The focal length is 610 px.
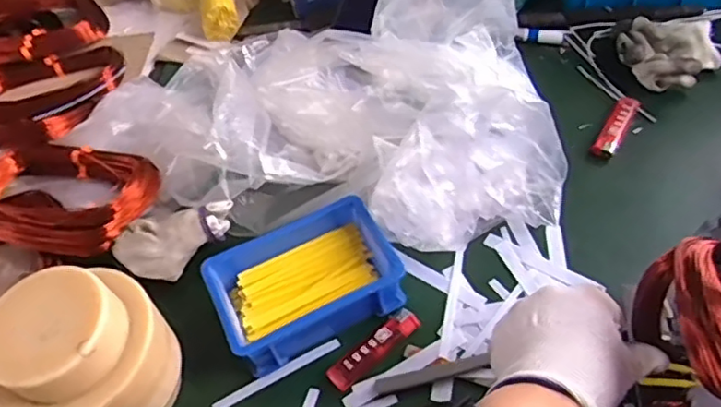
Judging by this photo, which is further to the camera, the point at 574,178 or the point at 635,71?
the point at 635,71

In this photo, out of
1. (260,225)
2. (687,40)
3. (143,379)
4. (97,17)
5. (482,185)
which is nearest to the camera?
(143,379)

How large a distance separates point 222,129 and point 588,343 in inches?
13.09

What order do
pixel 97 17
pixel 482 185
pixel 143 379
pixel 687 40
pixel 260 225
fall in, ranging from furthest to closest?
pixel 97 17 → pixel 687 40 → pixel 260 225 → pixel 482 185 → pixel 143 379

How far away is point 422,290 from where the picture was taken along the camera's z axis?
52.6 cm

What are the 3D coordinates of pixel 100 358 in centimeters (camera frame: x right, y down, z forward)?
(-16.5, 9.8, 39.2)

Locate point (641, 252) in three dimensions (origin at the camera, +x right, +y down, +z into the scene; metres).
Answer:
(0.253, 0.044, 0.535)

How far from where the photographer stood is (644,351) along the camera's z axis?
0.38 metres

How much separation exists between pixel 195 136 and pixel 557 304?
372 millimetres

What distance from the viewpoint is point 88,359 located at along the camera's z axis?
1.271ft

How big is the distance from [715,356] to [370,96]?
1.285 ft

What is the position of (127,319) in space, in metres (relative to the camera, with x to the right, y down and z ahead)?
(-0.158, 0.079, 0.420)

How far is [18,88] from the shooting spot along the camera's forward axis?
762 millimetres

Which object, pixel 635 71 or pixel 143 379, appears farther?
pixel 635 71

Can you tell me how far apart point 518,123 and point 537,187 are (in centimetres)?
7.4

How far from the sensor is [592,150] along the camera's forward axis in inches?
23.70

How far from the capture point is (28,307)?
15.91 inches

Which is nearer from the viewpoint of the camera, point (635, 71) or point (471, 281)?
point (471, 281)

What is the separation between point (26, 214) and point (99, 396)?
0.25m

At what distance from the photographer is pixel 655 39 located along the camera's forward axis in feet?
2.21

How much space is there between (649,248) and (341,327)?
0.29 m

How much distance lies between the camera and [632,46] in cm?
65.5

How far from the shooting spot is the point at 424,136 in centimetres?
49.8
